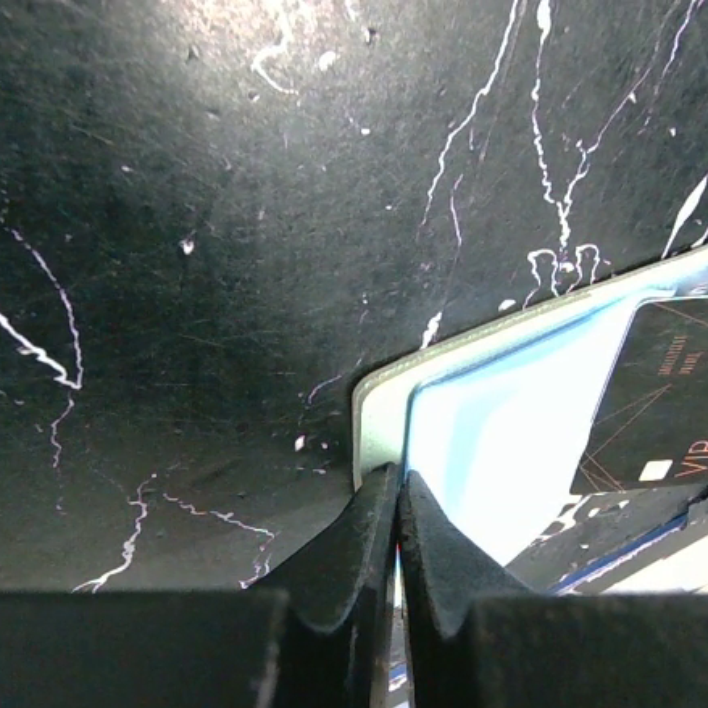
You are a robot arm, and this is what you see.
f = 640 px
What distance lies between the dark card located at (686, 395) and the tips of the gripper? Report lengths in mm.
89
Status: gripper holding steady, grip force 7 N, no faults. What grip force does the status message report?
7 N
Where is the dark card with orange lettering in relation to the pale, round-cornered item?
The dark card lies on top of the pale, round-cornered item, at the right of the view.
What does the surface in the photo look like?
It is a black, marble-like surface with thin white veins.
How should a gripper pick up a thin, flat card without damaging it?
Grip it gently by an edge and avoid bending it or scratching its printed face.
